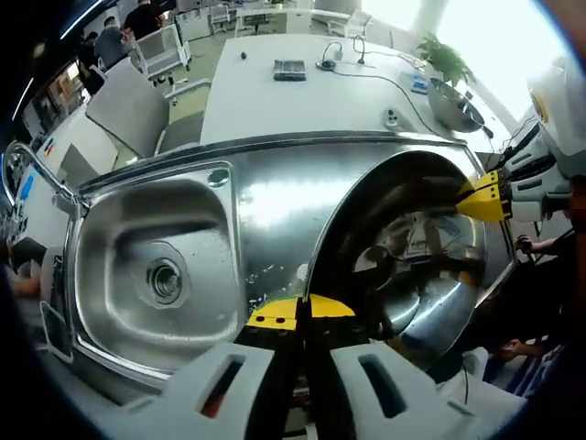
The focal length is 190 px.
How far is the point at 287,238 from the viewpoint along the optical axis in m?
0.267

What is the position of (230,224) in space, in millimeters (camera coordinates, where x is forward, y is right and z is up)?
(271, -101, -21)

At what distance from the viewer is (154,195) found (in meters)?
0.315

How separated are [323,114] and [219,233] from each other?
38.7 centimetres

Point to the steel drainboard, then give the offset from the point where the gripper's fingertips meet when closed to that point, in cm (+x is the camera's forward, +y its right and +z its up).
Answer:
(275, 206), offset (16.3, -3.3, 5.5)

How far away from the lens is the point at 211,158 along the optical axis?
0.323m

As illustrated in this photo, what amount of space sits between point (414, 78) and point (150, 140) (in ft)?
3.945

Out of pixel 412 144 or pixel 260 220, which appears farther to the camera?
pixel 412 144

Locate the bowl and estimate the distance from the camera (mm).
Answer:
(417, 257), 142 mm

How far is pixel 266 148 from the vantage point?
1.100 ft

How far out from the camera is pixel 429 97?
0.503m

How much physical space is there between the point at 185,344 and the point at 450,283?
45.7cm

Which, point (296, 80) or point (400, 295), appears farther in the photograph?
point (296, 80)

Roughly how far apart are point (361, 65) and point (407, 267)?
3.012 feet

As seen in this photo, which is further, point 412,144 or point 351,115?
point 351,115

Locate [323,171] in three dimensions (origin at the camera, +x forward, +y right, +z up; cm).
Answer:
(32.1, 4.2, 6.4)

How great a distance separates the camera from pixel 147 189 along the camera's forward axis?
0.296 m

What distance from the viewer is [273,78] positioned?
539mm

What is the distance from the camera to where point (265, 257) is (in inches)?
9.97
